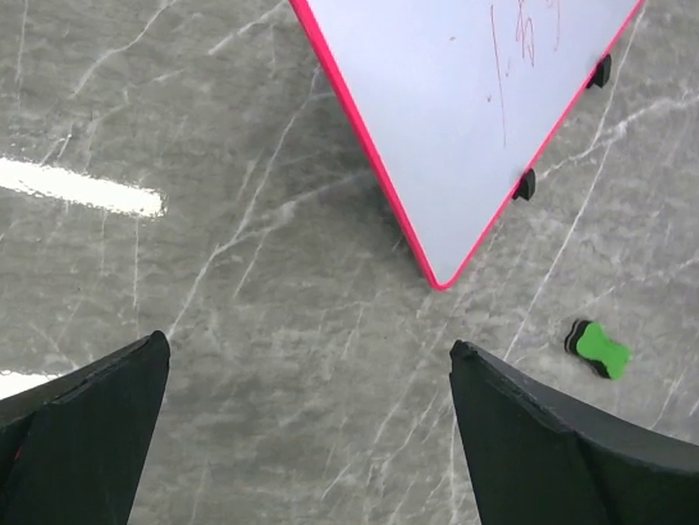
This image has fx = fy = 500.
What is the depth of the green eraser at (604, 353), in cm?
52.2
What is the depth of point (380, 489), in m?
0.440
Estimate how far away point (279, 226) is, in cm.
40.0
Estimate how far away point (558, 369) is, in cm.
50.6
